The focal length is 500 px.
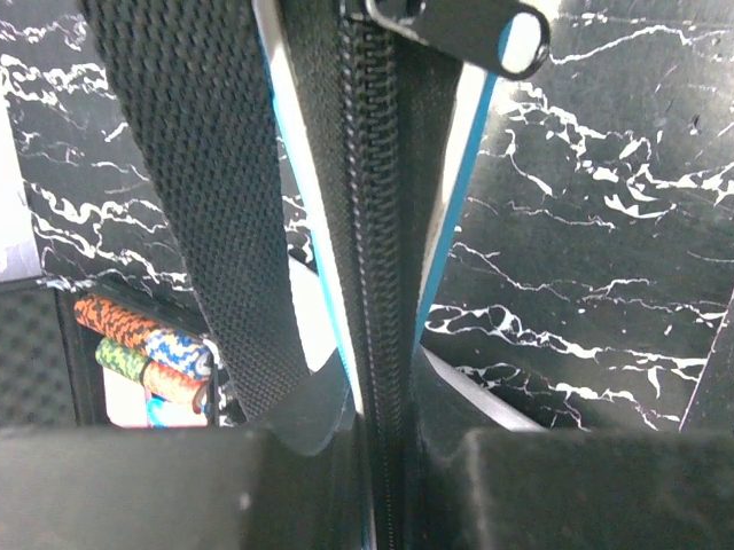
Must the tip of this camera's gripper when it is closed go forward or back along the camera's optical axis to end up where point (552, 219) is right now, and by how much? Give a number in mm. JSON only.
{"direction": "forward", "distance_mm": 176}

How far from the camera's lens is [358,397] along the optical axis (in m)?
0.09

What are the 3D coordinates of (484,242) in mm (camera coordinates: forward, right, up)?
(352, 84, 23)

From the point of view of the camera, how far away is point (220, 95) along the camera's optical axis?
0.07 metres

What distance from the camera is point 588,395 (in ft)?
1.16

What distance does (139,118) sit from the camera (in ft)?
0.22

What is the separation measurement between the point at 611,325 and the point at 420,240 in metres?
0.30

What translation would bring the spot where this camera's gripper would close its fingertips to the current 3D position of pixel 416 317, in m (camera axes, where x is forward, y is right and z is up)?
(-0.067, 0.004, 0.012)

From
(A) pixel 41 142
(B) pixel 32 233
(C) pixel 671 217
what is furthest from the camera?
(B) pixel 32 233

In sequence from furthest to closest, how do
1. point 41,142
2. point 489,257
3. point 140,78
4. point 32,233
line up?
point 32,233
point 41,142
point 489,257
point 140,78

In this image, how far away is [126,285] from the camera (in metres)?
0.56

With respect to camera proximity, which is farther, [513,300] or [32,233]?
[32,233]

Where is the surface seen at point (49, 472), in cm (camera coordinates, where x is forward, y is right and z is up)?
(3.3, -2.1, -1.3)

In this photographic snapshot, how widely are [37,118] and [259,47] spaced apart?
598 mm

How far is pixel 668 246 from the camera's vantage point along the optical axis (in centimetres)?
29.7

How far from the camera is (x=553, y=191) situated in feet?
1.05

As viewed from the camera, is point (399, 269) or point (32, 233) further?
point (32, 233)

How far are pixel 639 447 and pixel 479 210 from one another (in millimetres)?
324

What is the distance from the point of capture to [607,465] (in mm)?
31

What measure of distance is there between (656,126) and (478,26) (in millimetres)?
276

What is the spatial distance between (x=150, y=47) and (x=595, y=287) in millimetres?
321

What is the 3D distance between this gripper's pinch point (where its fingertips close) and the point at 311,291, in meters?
0.29

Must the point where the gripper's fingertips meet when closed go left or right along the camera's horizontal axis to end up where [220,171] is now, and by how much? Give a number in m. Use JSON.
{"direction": "left", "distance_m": 0.027}

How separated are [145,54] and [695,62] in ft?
0.99

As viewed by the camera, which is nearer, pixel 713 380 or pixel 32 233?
pixel 713 380

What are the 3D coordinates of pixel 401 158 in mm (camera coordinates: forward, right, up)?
(67, 5, 16)

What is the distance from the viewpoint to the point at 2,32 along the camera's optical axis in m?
0.52
